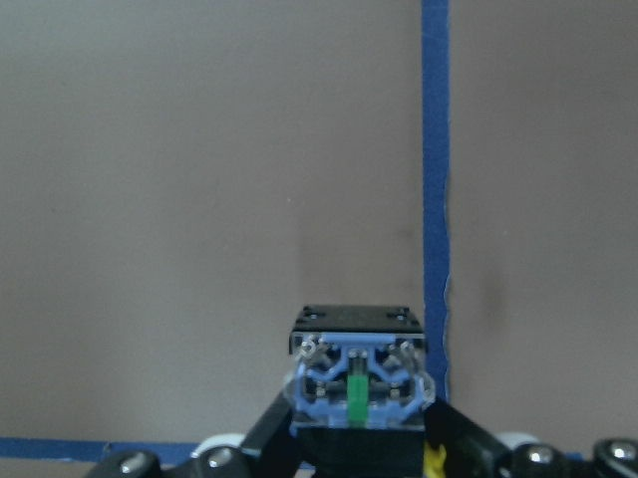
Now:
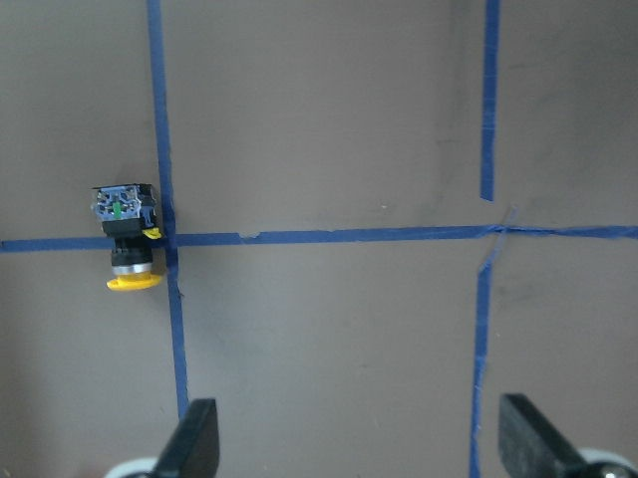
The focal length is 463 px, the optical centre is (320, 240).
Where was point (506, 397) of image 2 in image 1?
on the gripper
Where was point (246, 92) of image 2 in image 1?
[621, 175]
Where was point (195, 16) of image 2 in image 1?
[523, 28]
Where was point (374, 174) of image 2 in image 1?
out of view
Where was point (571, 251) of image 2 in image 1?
out of view
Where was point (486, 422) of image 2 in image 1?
out of view
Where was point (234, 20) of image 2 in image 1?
[606, 34]
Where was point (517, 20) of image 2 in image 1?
out of view
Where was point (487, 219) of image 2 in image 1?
out of view
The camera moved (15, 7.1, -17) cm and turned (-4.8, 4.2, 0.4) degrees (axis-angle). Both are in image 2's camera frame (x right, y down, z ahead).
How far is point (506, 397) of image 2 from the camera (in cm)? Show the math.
In image 1: it moves with the camera, so can't triangulate
Estimated depth ≈ 14.0 cm
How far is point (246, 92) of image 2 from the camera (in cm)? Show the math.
In image 1: (621, 175)
Lens distortion: small
Corrected for the turn = (621, 175) rotated by (4.8, -4.2, -0.4) degrees = (578, 137)
Parallax in x = 578 - 246 = 332 px
Pixels from centre = 578 - 320 = 258 px
Depth = (focal length · move right - pixels from centre · move ahead) / parallax = (463 · 15 - 258 · (-17)) / 332 = (6945 - (-4386)) / 332 = 11331 / 332 = 34.1 cm
